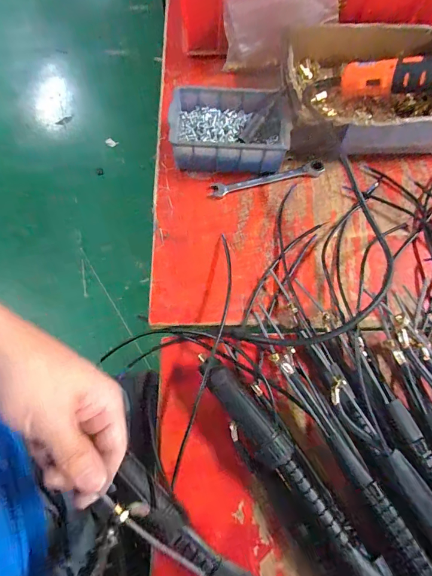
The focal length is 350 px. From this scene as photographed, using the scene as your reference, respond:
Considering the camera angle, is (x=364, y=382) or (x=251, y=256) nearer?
(x=364, y=382)

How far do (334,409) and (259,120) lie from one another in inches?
13.73

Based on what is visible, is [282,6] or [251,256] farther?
[282,6]

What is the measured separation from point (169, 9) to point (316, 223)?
0.449 metres

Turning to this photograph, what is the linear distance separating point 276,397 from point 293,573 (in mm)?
145

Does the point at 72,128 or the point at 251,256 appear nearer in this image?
the point at 251,256

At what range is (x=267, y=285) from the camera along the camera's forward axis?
39.7 centimetres

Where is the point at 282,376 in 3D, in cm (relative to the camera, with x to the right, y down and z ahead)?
(7.0, 9.2, 36.6)

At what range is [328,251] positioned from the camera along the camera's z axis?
0.416 m

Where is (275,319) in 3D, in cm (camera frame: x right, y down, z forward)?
(6.6, 3.5, 38.9)

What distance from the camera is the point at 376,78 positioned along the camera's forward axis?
459mm

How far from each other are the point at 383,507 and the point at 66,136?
1689 mm

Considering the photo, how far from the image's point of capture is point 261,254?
0.418 metres

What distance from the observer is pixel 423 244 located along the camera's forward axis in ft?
1.373

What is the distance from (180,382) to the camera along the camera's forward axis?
36.8cm

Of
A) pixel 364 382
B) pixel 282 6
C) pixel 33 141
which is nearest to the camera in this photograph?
pixel 364 382

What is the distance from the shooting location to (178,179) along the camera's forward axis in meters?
0.450

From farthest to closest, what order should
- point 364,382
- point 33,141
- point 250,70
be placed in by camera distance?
point 33,141 > point 250,70 > point 364,382

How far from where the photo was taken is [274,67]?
526 mm

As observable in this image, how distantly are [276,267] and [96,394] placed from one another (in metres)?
0.240

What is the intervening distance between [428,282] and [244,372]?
0.237 m

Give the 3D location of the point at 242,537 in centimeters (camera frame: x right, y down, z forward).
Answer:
(2.4, 22.2, 31.0)

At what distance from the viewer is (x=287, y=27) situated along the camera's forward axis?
487 millimetres
